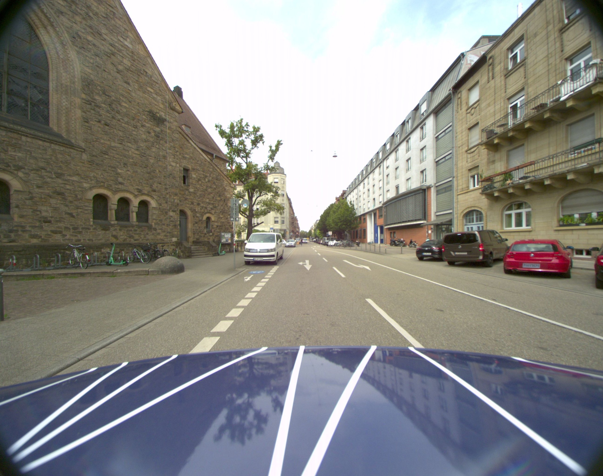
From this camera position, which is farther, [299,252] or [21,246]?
[299,252]

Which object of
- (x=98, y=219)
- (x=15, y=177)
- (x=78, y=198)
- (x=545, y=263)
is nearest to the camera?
(x=545, y=263)

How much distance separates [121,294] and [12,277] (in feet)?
12.9

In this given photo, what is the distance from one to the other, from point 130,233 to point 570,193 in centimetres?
2447

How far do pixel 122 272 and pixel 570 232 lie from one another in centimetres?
2260

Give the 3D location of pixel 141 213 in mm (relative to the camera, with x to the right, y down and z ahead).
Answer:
(-10127, -1715, 13317)

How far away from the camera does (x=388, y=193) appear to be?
121 ft

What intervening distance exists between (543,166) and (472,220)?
771cm

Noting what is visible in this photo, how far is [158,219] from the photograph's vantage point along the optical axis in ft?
45.4

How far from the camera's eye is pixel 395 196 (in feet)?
111

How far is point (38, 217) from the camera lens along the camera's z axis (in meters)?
9.27

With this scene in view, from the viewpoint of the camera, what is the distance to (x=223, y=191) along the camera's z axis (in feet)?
66.4

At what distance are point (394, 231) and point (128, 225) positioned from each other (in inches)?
1308

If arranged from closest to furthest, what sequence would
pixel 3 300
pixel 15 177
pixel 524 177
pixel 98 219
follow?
pixel 3 300, pixel 15 177, pixel 98 219, pixel 524 177

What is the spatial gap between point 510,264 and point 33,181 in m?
20.2

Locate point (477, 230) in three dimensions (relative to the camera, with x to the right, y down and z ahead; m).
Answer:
(15.01, -0.85, 18.15)

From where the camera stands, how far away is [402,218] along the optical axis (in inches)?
1149

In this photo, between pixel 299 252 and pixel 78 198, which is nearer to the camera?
pixel 78 198

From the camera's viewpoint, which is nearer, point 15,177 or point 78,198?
point 15,177

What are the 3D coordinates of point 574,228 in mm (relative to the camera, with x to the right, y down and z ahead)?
(14187, -603, 11044)

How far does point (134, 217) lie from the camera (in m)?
12.7

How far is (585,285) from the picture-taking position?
7144mm

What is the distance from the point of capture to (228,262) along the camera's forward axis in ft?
44.9
